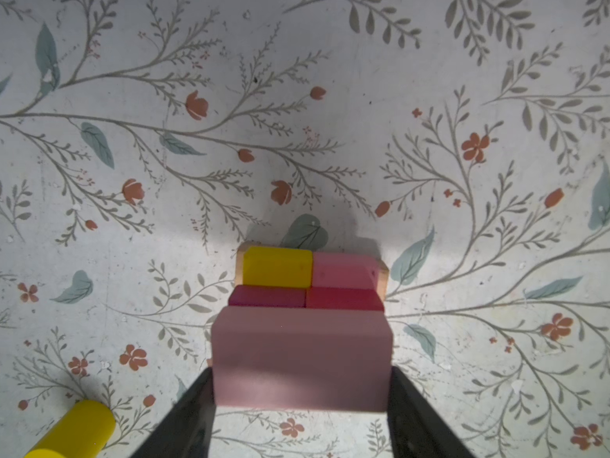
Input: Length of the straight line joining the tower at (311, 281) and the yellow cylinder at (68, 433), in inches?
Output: 6.4 inches
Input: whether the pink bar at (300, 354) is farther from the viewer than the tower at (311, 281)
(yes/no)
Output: no
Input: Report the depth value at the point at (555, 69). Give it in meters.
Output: 0.123 meters
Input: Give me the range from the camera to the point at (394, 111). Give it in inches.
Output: 5.0 inches
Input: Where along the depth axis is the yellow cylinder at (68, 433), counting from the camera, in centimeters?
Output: 14.4 centimeters
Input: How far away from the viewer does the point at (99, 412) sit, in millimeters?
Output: 161 millimeters
